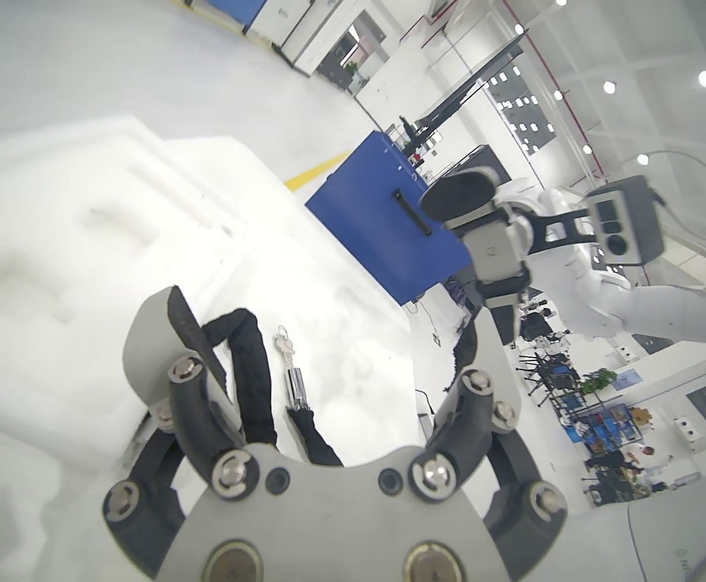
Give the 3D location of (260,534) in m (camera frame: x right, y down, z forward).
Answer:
(-0.015, 0.048, 0.050)

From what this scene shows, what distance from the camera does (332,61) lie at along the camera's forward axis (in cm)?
596.0

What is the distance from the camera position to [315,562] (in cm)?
4.7

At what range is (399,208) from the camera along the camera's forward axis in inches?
25.50

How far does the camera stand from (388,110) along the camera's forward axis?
6435mm

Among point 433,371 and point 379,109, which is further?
point 379,109

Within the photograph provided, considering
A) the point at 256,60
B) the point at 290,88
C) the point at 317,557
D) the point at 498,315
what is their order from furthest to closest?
the point at 290,88
the point at 256,60
the point at 498,315
the point at 317,557

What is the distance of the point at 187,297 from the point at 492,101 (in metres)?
7.694

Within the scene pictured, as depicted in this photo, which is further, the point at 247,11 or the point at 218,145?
the point at 247,11

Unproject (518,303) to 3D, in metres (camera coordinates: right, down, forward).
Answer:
(0.161, 0.007, 0.231)

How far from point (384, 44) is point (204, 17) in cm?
450.8

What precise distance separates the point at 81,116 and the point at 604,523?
1893 millimetres

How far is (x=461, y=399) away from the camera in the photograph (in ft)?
0.248

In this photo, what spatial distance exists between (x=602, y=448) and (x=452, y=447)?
7.517m

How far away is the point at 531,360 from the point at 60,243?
705.9 centimetres

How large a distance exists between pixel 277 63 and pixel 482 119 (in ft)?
14.704

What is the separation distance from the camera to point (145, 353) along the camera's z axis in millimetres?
79

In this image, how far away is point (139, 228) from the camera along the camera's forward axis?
238mm

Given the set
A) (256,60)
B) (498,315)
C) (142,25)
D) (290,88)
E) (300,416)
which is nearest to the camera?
(498,315)

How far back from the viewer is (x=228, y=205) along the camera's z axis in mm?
341

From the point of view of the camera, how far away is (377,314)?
0.583 meters

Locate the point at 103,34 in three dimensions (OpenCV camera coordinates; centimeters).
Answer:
(-141.6, -158.0, 137.5)

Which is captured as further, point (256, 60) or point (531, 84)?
point (531, 84)
